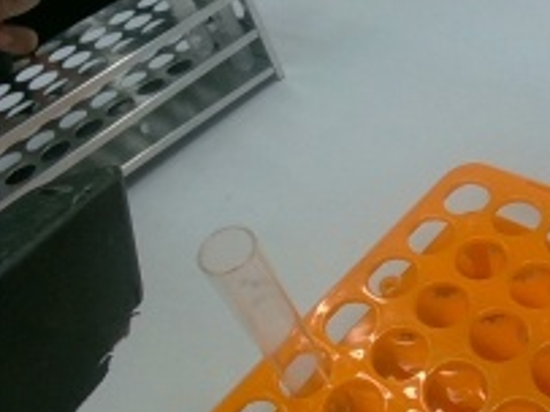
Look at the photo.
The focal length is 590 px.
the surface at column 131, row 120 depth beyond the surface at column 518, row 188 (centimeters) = 16.9
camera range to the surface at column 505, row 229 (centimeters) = 21.6
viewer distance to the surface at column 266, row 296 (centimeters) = 15.5
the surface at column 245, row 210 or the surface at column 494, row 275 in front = surface at column 494, row 275
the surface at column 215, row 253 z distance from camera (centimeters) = 15.0
